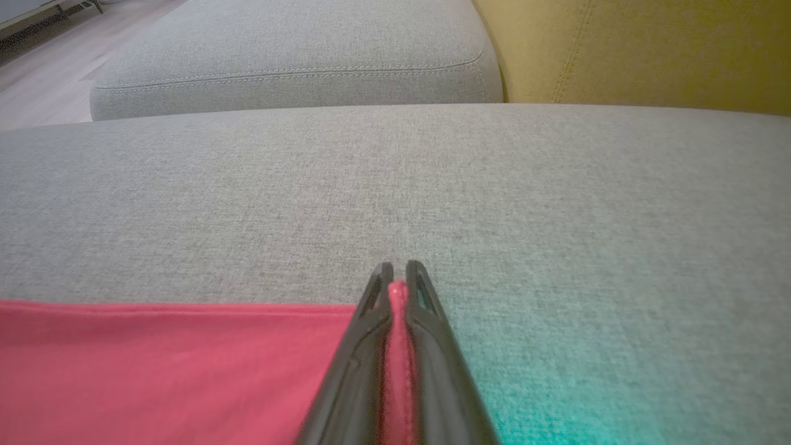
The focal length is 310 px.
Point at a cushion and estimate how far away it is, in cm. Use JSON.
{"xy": [235, 54], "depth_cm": 35.5}
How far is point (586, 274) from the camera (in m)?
0.106
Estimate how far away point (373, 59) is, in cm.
34.5
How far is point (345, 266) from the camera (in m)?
0.110
